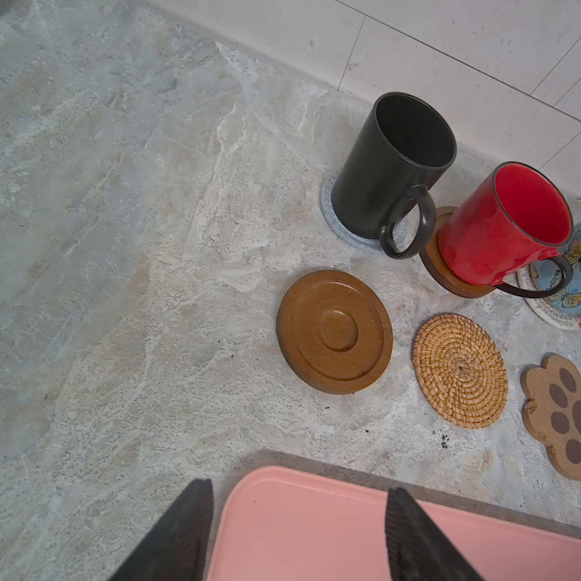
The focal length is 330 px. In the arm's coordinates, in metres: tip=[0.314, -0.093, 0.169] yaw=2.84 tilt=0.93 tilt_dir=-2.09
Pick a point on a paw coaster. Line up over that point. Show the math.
Paw coaster: pixel (570, 410)
Spot straight below the gripper: (231, 483)
Offset right in the picture ≈ 0.344 m
Offset up in the picture ≈ 0.057 m
Picture right, in the arm's axes = (cos(yaw), sin(yaw)) = (cos(2.84), sin(2.84)) = (-0.955, 0.297)
Picture up, in the arm's axes = (-sin(yaw), cos(yaw)) = (-0.297, -0.955)
Move = offset right · picture right + offset up · picture up = 0.344 · (-0.955, 0.297) + 0.057 · (-0.297, -0.955) = (-0.345, 0.048) m
Goal = tip + move = (0.314, -0.093) + (-0.345, 0.048) = (-0.031, -0.045) m
Length of the move = √((-0.345)² + 0.048²) = 0.348 m
Lined up before the move (within 0.02 m)? 0.348 ≥ 0.02, so no
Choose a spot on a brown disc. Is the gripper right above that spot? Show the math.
Brown disc: pixel (334, 323)
Spot straight below the gripper: (231, 483)
Offset right in the picture ≈ 0.084 m
Offset up in the picture ≈ 0.121 m
Picture right, in the arm's axes = (cos(yaw), sin(yaw)) = (cos(2.84), sin(2.84)) = (-0.955, 0.297)
Picture up, in the arm's axes = (-sin(yaw), cos(yaw)) = (-0.297, -0.955)
Move = offset right · picture right + offset up · picture up = 0.084 · (-0.955, 0.297) + 0.121 · (-0.297, -0.955) = (-0.116, -0.091) m
Goal = tip + move = (0.314, -0.093) + (-0.116, -0.091) = (0.198, -0.184) m
Length of the move = √((-0.116)² + (-0.091)²) = 0.147 m
Lined up (within 0.02 m)? 0.147 ≥ 0.02, so no
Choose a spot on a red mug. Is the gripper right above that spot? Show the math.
Red mug: pixel (509, 226)
Spot straight below the gripper: (231, 483)
Offset right in the picture ≈ 0.216 m
Offset up in the picture ≈ 0.185 m
Picture right, in the arm's axes = (cos(yaw), sin(yaw)) = (cos(2.84), sin(2.84)) = (-0.955, 0.297)
Picture up, in the arm's axes = (-sin(yaw), cos(yaw)) = (-0.297, -0.955)
Move = offset right · picture right + offset up · picture up = 0.216 · (-0.955, 0.297) + 0.185 · (-0.297, -0.955) = (-0.261, -0.113) m
Goal = tip + move = (0.314, -0.093) + (-0.261, -0.113) = (0.053, -0.206) m
Length of the move = √((-0.261)² + (-0.113)²) = 0.284 m
Lined up (within 0.02 m)? 0.284 ≥ 0.02, so no
